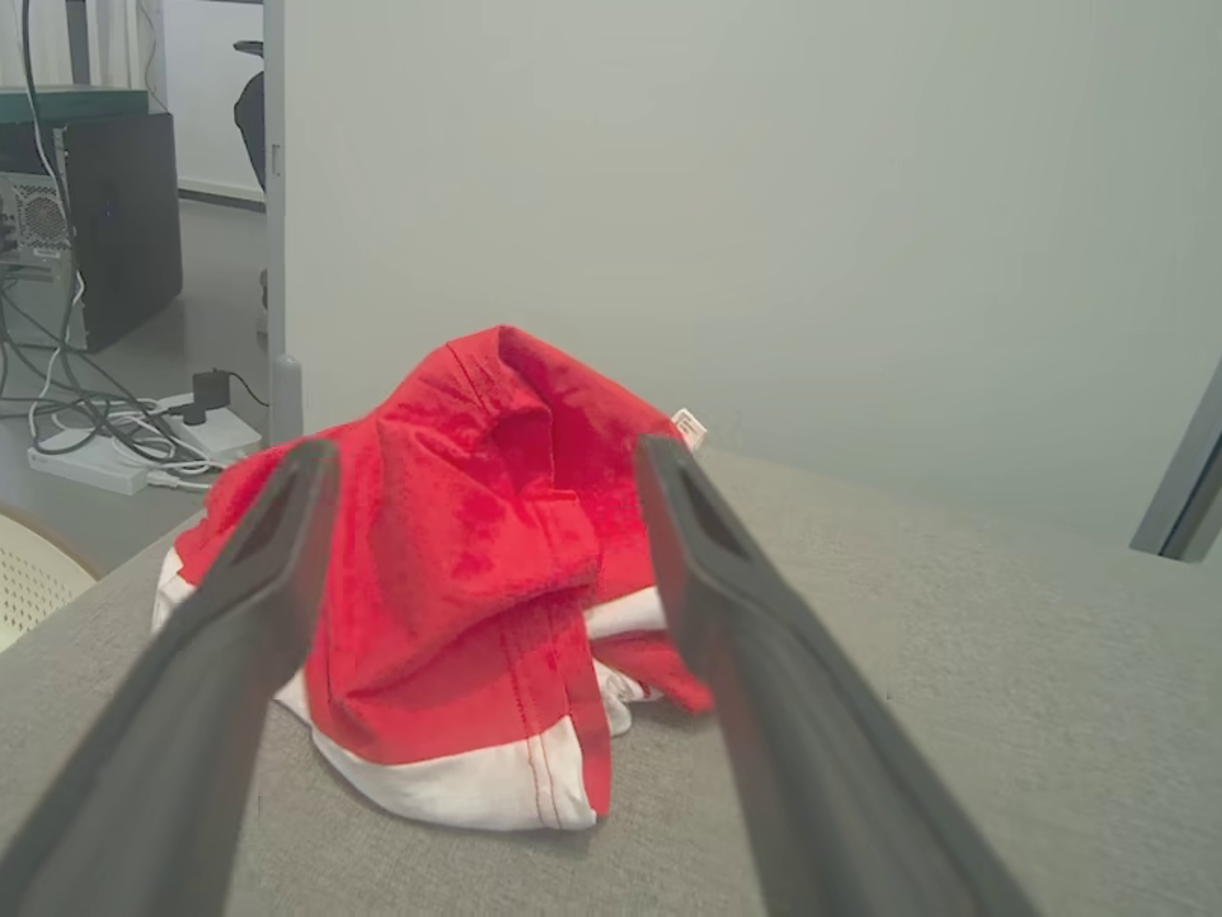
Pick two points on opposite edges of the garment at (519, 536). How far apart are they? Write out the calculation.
Actual size: about 17.9 cm
Edge pixels: (474, 827), (549, 346)
Size in the image = sqrt((549 - 474)^2 + (827 - 346)^2) = 487 px
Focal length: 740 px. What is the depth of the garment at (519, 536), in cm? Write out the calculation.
Distance from the camera = focal length * actual size / size in the image = 740 * 17.9 / 487 = 27.2 cm
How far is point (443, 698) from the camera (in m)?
0.249
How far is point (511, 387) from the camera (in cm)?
30.6
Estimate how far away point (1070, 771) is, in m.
0.271
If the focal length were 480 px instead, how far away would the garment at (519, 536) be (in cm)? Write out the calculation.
Distance from the camera = focal length * actual size / size in the image = 480 * 17.9 / 487 = 17.6 cm
